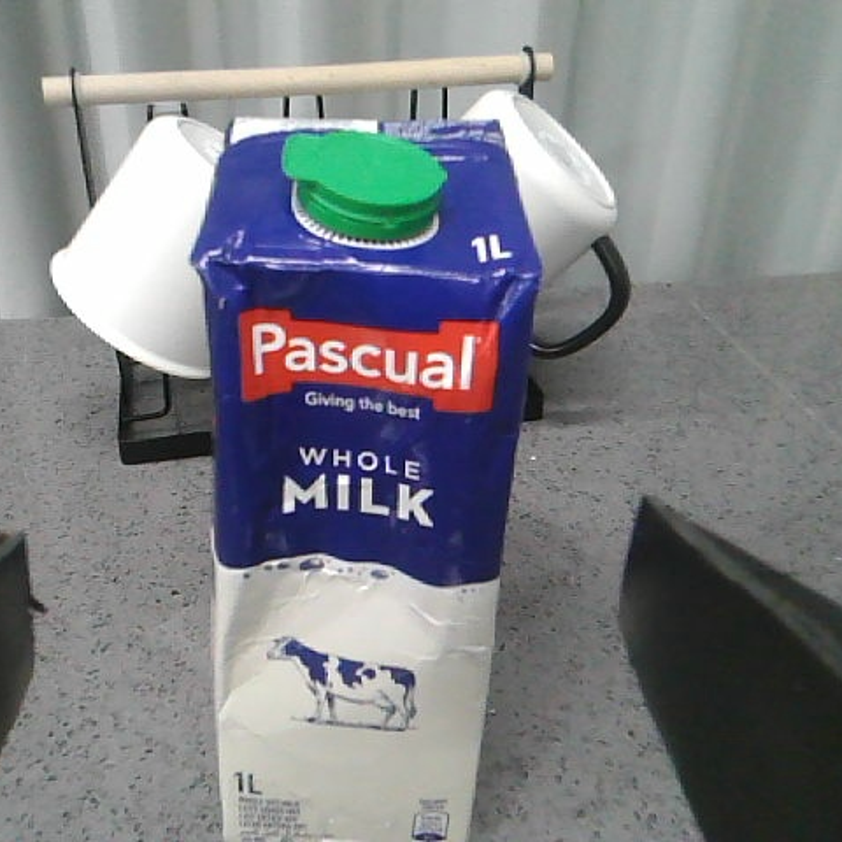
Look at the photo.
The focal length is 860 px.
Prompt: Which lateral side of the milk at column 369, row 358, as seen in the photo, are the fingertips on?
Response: left

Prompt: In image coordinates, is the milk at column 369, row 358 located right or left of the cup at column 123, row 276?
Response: right

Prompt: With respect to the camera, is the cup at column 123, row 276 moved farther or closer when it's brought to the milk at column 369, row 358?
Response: closer

